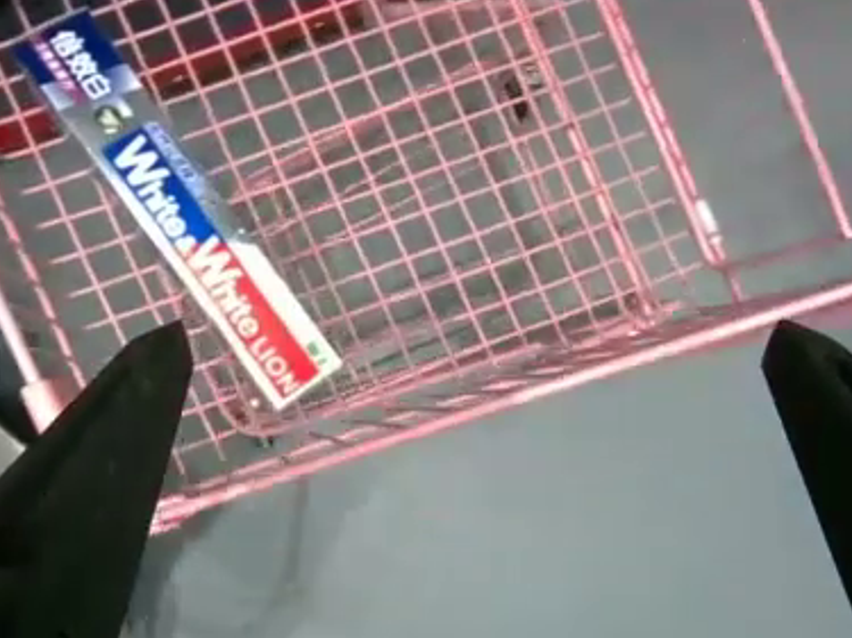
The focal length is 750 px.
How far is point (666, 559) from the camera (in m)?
1.100
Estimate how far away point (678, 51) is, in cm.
110.8
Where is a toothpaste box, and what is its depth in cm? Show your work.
Pixel: (107, 112)
Edge pixels: (45, 27), (310, 387)
Size in pixels = sqrt((310 - 45)**2 + (387 - 27)**2) = 447 px
True size ~ 23.9 cm
Depth = focal length * true size / size in pixels = 750 * 23.9 / 447 = 40.1 cm
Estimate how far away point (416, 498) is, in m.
1.061
